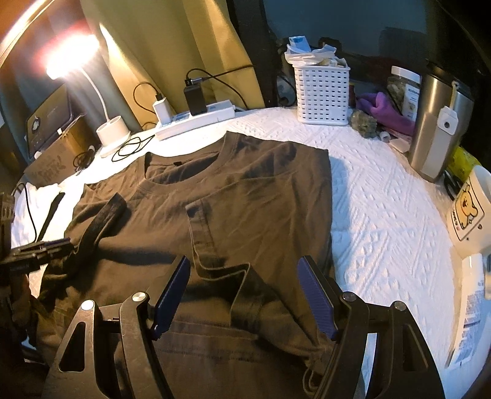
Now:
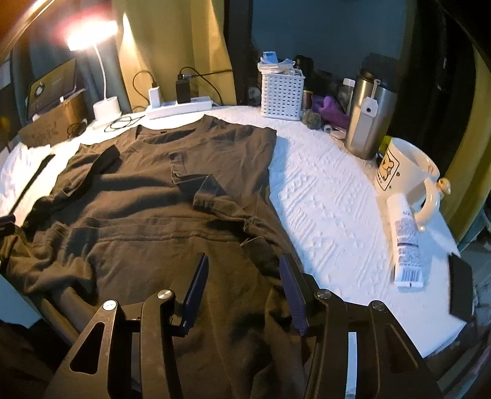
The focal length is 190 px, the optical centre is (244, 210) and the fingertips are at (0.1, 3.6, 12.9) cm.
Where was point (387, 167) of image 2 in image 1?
[468, 213]
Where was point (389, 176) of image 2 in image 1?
[469, 226]
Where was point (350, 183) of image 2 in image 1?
[425, 232]
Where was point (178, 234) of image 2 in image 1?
[214, 353]
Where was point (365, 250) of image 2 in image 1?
[433, 338]
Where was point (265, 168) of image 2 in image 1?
[327, 235]
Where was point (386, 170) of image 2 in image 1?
[467, 216]
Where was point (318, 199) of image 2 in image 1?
[393, 273]
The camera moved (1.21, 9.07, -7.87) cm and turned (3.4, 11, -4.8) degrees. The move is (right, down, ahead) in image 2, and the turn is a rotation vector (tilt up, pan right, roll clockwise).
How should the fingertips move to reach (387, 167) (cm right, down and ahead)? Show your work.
Match in image 1: (468, 213)
Lens distortion: too large to triangulate
Depth by eye ≈ 20.9 cm
Right of the camera ≈ 20.6 cm
Down from the camera ≈ -6.2 cm
Offset = (right, down, depth) - fingertips = (20.6, -6.2, 20.9) - (0.1, 3.6, 12.9) = (20.5, -9.8, 8.0) cm
Between the fingers? no
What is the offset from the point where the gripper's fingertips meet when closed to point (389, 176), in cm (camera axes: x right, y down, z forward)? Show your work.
Match in image 1: (469, 226)
Lens distortion: too large to triangulate
Depth by eye ≈ 20.6 cm
Right of the camera ≈ 20.6 cm
Down from the camera ≈ -4.7 cm
Offset = (right, down, depth) - fingertips = (20.6, -4.7, 20.6) - (0.1, 3.6, 12.9) = (20.5, -8.3, 7.7) cm
Between the fingers? no
